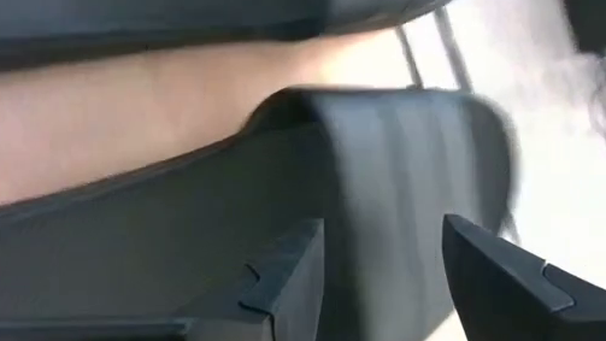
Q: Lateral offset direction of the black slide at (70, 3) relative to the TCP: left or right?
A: left
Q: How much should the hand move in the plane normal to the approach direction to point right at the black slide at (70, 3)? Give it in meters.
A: left by 0.090; up by 0.060
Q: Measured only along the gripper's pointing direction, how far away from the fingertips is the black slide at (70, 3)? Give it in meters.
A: 0.020
